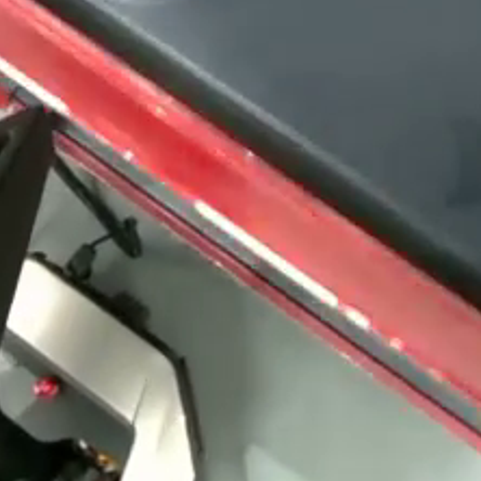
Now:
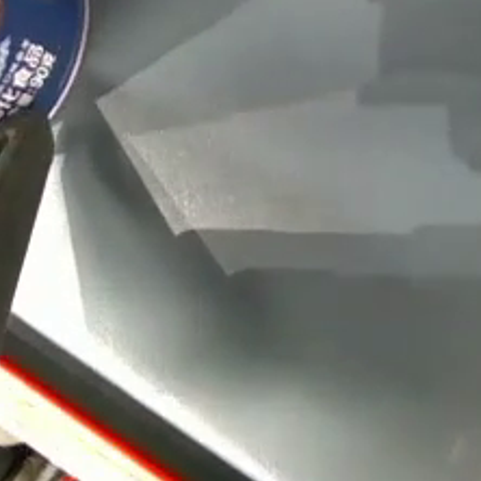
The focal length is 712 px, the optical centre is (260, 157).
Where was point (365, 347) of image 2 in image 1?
[405, 85]
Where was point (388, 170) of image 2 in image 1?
out of view
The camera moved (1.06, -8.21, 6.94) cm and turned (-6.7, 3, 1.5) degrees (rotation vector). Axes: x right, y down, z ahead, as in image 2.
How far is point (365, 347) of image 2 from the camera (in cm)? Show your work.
Same point in image 1: (405, 85)
Lens distortion: small
Corrected for the turn = (405, 85) rotated by (6.7, -3, -1.5) degrees = (366, -3)
Disparity in y = -3 - 347 = -350 px
Pixels from centre = -3 - 157 = -160 px
Depth = (focal length * move down - pixels from centre * move ahead) / disparity = (712 * (-8.21) - (-160) * 6.94) / (-350) = (-5845.52 - (-1110.4)) / (-350) = -4735.12 / (-350) = 13.5 cm
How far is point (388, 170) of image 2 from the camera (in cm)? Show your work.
Same point in image 1: out of view, so can't triangulate
Depth by eye ~ 13.8 cm
